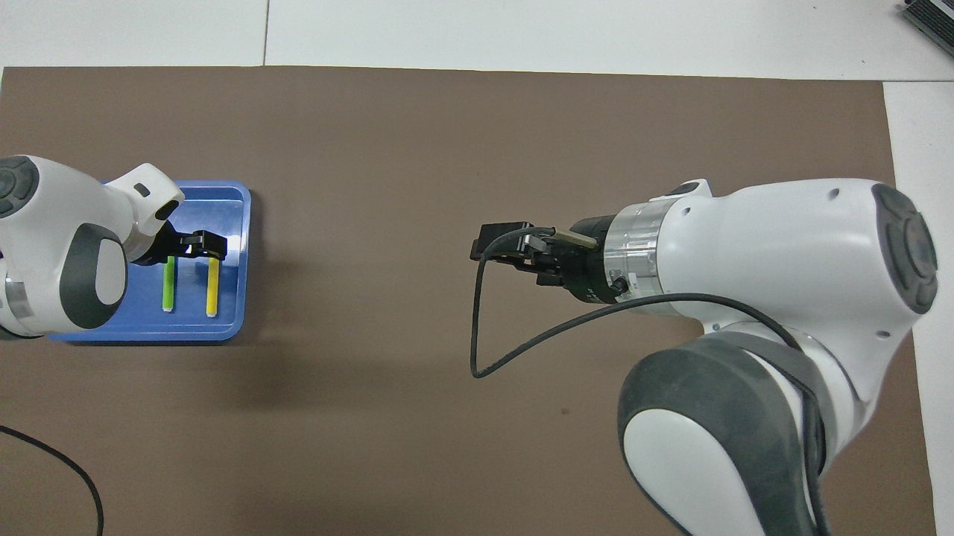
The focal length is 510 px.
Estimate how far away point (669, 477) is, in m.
0.265
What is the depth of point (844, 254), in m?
0.265
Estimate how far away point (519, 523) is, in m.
0.821
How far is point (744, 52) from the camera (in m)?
0.946
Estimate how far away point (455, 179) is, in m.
0.908
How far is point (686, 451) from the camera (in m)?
0.257
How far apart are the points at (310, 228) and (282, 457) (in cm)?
38.3
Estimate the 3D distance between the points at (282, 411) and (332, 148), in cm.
46.2
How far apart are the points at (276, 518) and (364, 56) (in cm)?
80.4
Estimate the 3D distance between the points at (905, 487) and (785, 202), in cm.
85.4
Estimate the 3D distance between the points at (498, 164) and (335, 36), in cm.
38.4
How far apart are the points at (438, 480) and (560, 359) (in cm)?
28.0
